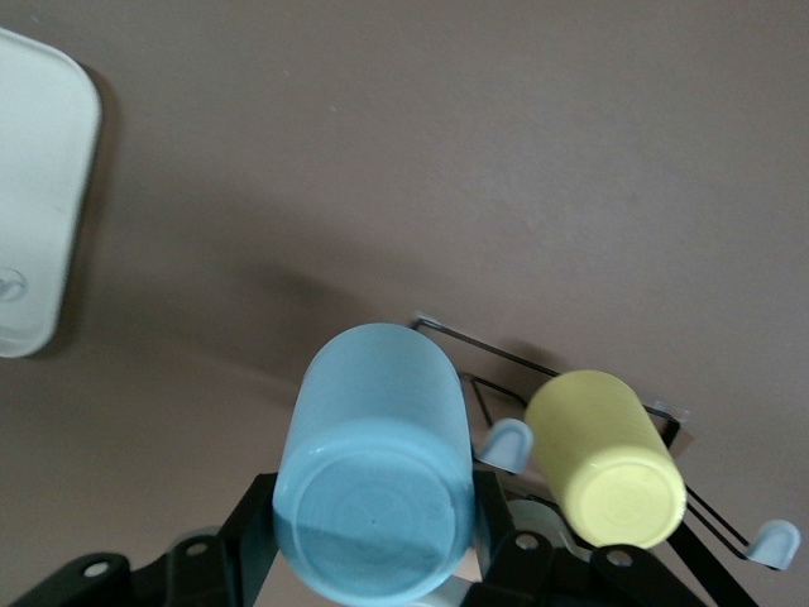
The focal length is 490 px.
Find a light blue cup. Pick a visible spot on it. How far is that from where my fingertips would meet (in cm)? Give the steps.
Where the fingertips would meet: at (377, 494), depth ≈ 16.4 cm
Light blue cup: at (374, 498), depth ≈ 13.6 cm
Ahead = object depth - fingertip depth = 13.6 - 16.4 = -2.8 cm
Right of the fingertips ≈ 0.1 cm
Down from the fingertips ≈ -0.9 cm
Total distance = √(ahead² + right² + down²) = √((-2.8)² + 0.1² + (-0.9)²) = 2.9 cm
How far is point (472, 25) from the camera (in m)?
0.33
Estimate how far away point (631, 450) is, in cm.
23.9
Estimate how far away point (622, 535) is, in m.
0.25
